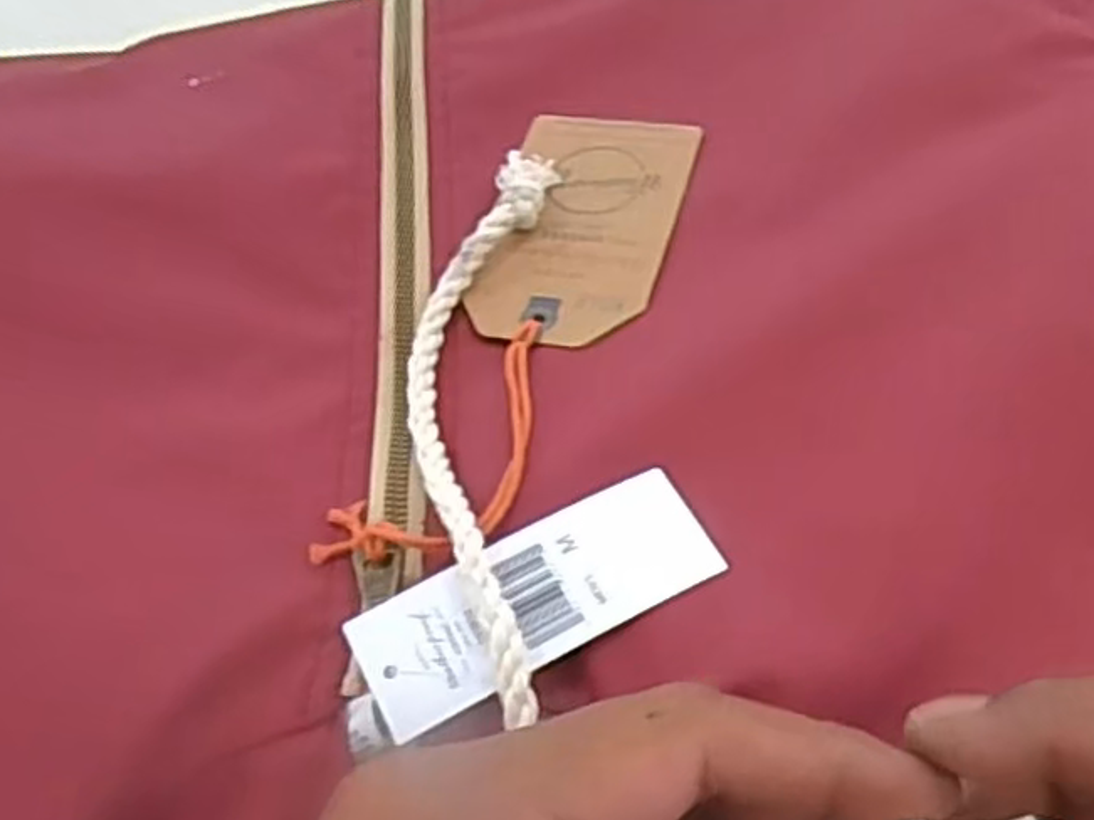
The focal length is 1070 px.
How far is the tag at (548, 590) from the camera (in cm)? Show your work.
Endpoints: (367, 690), (694, 512)
Real span ≈ 8.4 cm
Span in pixels = √((694 - 367)² + (690 - 512)²) = 372 px
Depth = focal length × real span / span in pixels = 1070 × 8.4 / 372 = 24.2 cm
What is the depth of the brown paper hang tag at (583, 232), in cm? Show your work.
Endpoints: (618, 119), (541, 344)
Real span ≈ 7.3 cm
Span in pixels = √((618 - 541)² + (344 - 119)²) = 238 px
Depth = focal length × real span / span in pixels = 1070 × 7.3 / 238 = 32.8 cm
